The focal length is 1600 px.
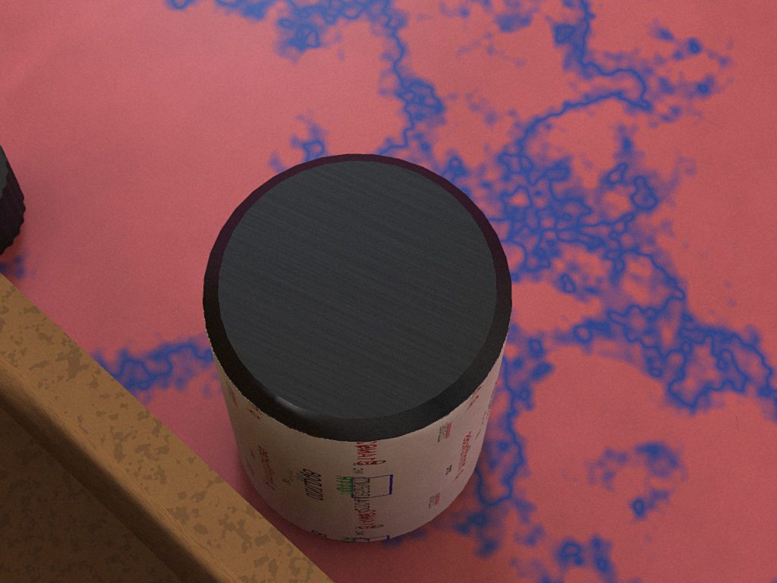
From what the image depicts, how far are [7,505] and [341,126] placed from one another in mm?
159

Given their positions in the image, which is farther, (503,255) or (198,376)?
(198,376)

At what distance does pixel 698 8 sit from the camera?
1.759 ft

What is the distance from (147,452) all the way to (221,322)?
1.53 inches

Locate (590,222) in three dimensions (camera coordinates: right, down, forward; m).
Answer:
(0.064, -0.022, 0.506)

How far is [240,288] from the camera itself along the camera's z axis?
1.238 ft

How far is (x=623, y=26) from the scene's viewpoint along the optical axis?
533mm

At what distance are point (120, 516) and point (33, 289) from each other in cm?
8.5

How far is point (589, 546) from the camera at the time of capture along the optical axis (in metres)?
0.467

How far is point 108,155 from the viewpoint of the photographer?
0.513 meters

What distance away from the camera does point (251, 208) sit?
38.5 cm

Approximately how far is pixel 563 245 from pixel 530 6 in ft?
0.288

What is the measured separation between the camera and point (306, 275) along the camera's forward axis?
14.92 inches

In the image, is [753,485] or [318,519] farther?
[753,485]

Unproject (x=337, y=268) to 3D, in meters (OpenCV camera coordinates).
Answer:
(-0.012, -0.005, 0.380)

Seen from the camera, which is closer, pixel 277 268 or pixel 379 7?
pixel 277 268

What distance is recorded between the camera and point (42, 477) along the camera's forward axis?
0.470 m
